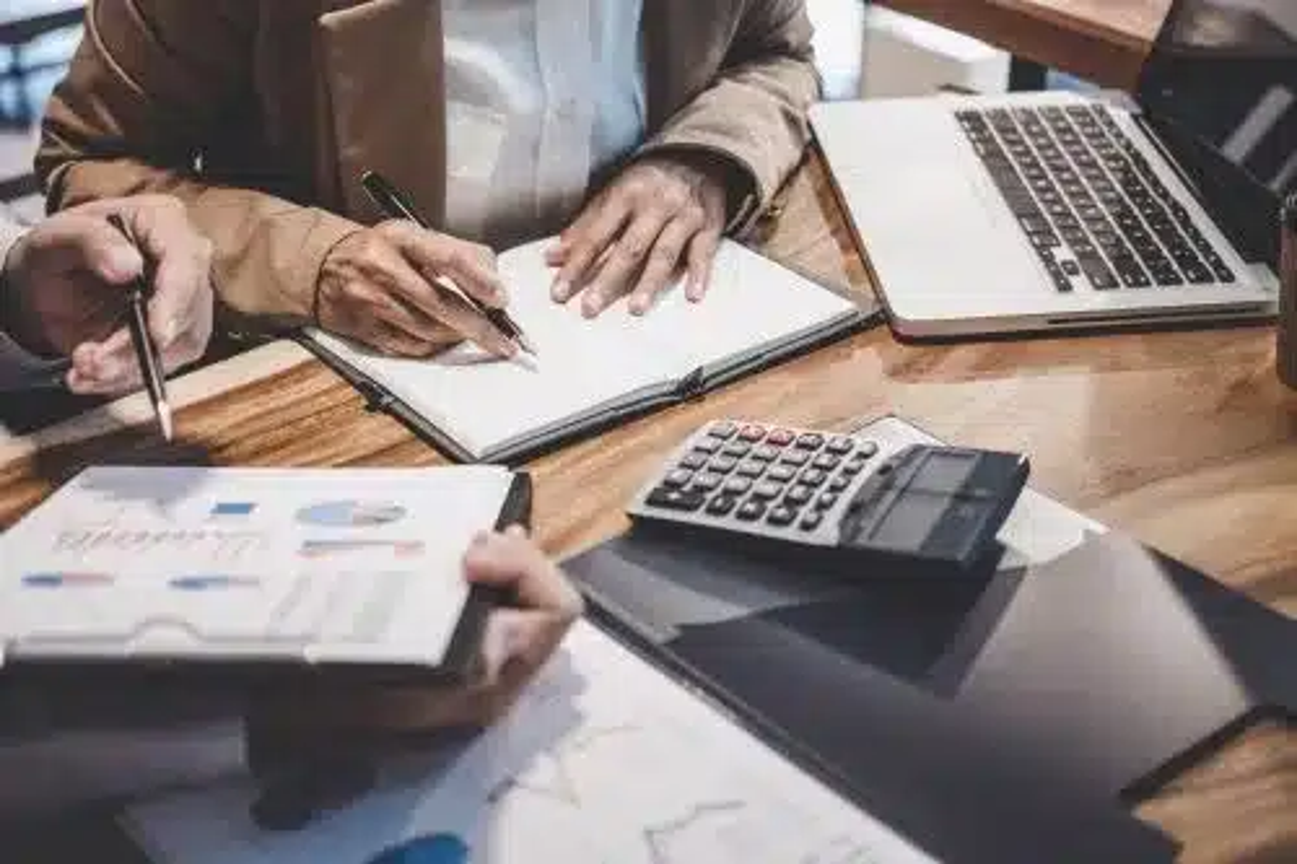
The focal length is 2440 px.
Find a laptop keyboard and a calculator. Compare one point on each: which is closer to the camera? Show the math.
Laptop keyboard: pixel (1090, 201), depth ≈ 143.1 cm
Calculator: pixel (836, 494), depth ≈ 112.3 cm
Compare the depths: 112.3 < 143.1
Answer: calculator
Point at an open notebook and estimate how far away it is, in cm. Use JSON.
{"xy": [597, 356], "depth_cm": 127.9}
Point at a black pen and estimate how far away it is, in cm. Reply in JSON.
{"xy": [146, 338], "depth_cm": 119.2}
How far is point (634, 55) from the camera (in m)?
1.60
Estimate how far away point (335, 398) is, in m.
1.26
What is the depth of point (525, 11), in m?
1.52
